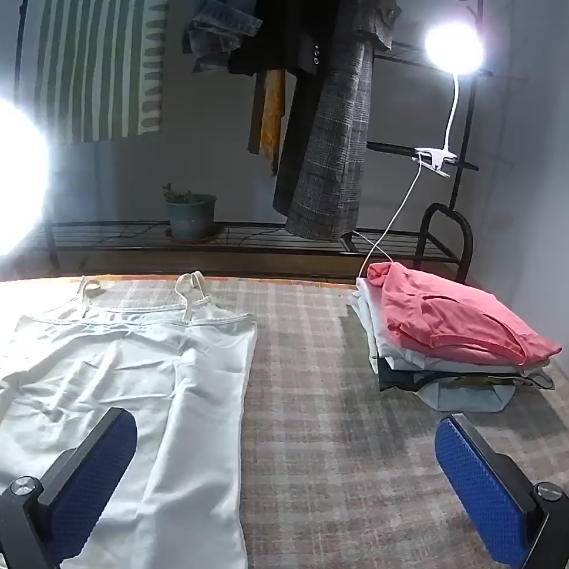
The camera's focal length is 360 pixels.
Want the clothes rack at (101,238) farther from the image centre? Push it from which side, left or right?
right
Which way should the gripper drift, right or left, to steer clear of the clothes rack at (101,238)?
right
